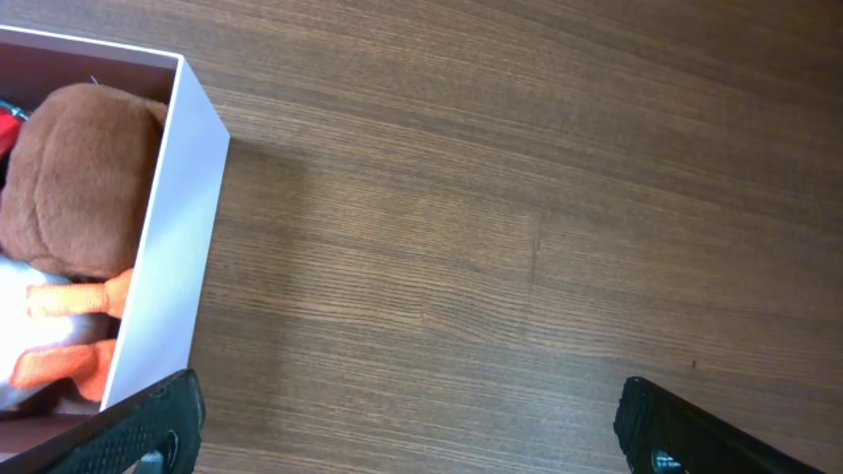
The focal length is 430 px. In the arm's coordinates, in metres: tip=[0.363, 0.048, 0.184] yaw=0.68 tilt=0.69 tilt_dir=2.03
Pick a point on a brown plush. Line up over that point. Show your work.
Brown plush: at (74, 199)
Spot straight below the gripper: (363, 358)
Error right in the image ≈ -0.144 m
Error up in the image ≈ 0.074 m
Image right, in the arm's axes = (cos(yaw), sin(yaw)) = (cos(0.68), sin(0.68)) = (0.778, 0.629)
Image up, in the arm's axes = (-sin(yaw), cos(yaw)) = (-0.629, 0.778)
Move = error right · image right + error up · image up = -0.144 · (0.778, 0.629) + 0.074 · (-0.629, 0.778) = (-0.159, -0.033) m
Goal = tip + move = (0.363, 0.048) + (-0.159, -0.033) = (0.204, 0.015) m
Length of the move = √((-0.159)² + (-0.033)²) = 0.162 m
Lined up already (within 0.02 m)? 0.162 ≥ 0.02, so no
